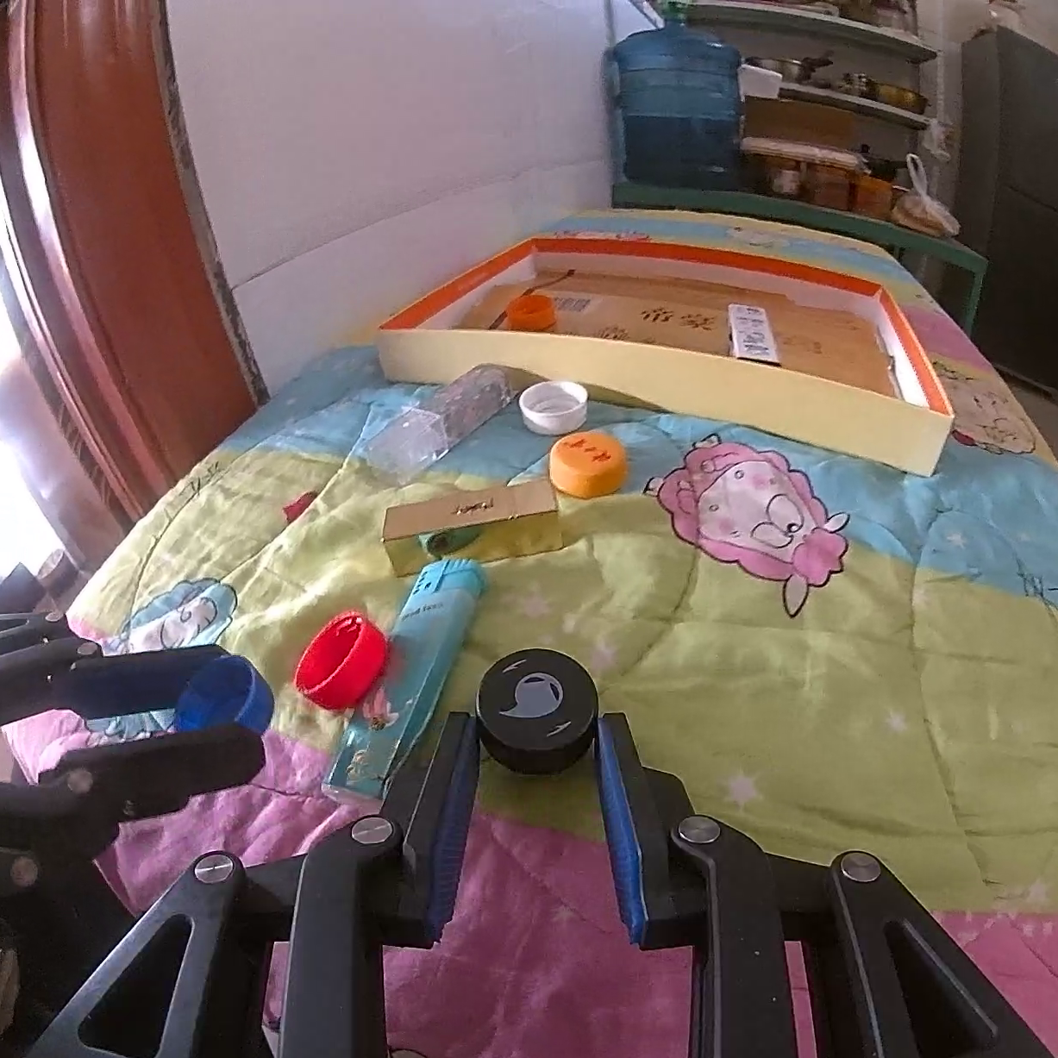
Estimate the black round lid seen at <538, 702>'s real width, not how big it looks in the image. Answer in centimetres. around 2.8 centimetres
From this photo, how wide is the orange cap seen at <585, 460>, in centimetres? around 2.9 centimetres
Which is nearer to the camera, would you say: the cartoon-print cloth seen at <854, 652> or the black round lid seen at <538, 702>? the black round lid
